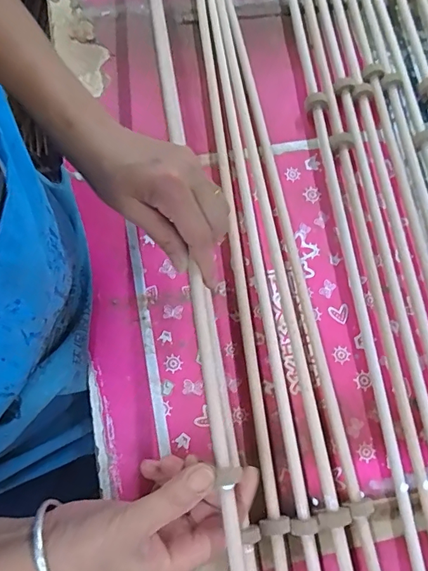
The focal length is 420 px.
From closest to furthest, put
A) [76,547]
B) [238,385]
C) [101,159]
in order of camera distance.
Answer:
[76,547] → [101,159] → [238,385]

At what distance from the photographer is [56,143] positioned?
0.33m

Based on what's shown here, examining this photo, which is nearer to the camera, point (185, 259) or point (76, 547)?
point (76, 547)

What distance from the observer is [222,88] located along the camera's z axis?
0.49m

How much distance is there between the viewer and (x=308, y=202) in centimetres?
44.9

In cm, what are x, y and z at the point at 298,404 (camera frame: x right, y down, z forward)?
(7.8, 11.0, 37.6)

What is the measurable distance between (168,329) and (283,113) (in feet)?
0.90

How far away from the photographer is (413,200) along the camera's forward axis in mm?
439

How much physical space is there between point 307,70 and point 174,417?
1.375 feet

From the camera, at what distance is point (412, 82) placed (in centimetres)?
49.2

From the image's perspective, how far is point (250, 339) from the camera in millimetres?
400

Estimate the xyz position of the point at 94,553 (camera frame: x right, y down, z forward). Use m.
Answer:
(-0.075, 0.170, 0.261)

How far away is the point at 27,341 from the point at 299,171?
1.064ft

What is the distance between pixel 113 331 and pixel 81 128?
0.581 ft

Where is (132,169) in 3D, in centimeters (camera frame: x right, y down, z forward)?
(-5.7, -8.2, 31.9)

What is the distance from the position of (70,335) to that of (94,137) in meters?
0.16

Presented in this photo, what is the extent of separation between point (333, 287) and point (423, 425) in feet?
0.50

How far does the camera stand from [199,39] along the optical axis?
1.689ft

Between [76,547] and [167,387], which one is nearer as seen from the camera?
[76,547]

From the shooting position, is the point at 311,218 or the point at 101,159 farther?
the point at 311,218

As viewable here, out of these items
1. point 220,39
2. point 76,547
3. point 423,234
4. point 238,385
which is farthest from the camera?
point 220,39

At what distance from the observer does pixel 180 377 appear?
39.0 centimetres

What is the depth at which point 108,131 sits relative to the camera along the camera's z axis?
13.20 inches
